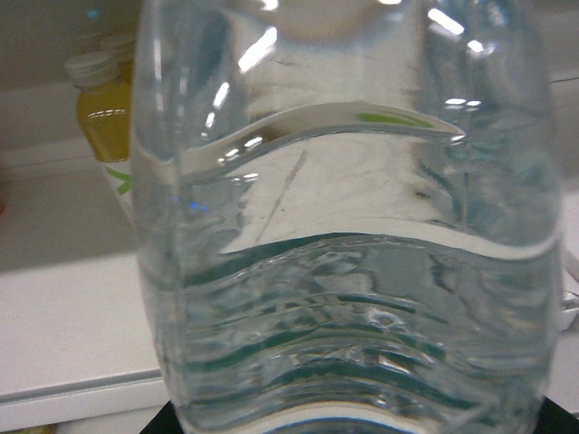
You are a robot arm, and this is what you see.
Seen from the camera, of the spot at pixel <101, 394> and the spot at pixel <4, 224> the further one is the spot at pixel <4, 224>.
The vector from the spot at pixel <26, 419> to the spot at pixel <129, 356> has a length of 3.7 inches.
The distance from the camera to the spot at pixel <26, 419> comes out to 11.6 inches.
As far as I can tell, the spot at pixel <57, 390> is 11.4 inches from the camera.
